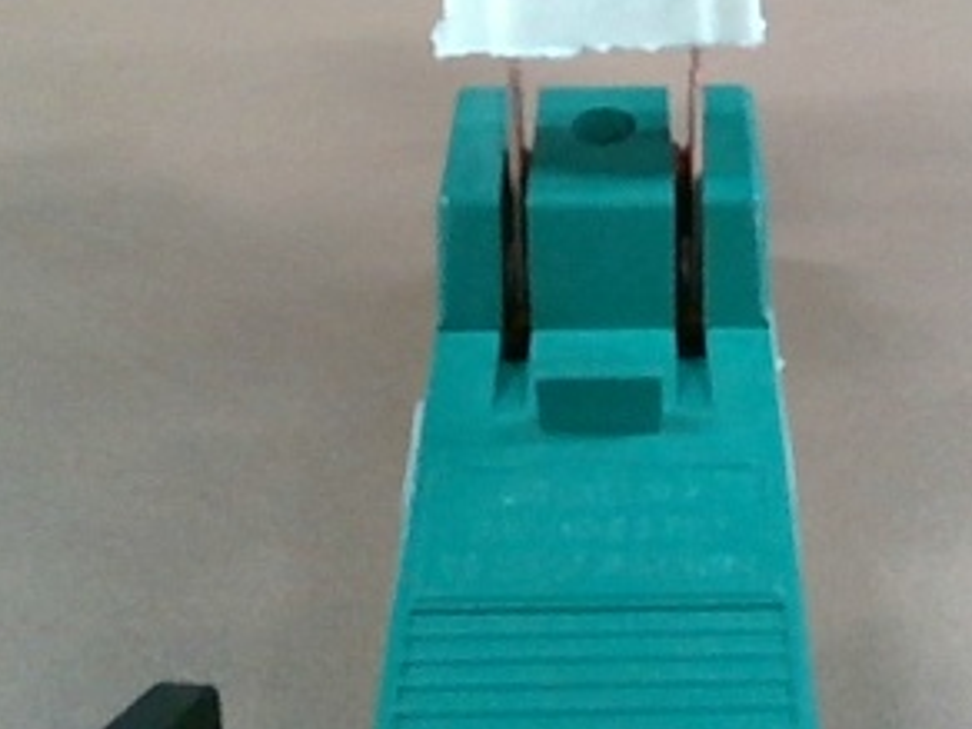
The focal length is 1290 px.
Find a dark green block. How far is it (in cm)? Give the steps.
Position in the image: (594, 590)
Opposite edges: (404, 542), (797, 542)
Apparent span = 797 - 404 = 393 px
Physical span ≈ 4.2 cm
Depth = focal length × physical span / apparent span = 1290 × 4.2 / 393 = 13.8 cm
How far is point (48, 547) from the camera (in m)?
0.176
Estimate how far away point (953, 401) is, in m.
0.198
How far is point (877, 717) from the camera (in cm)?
15.7
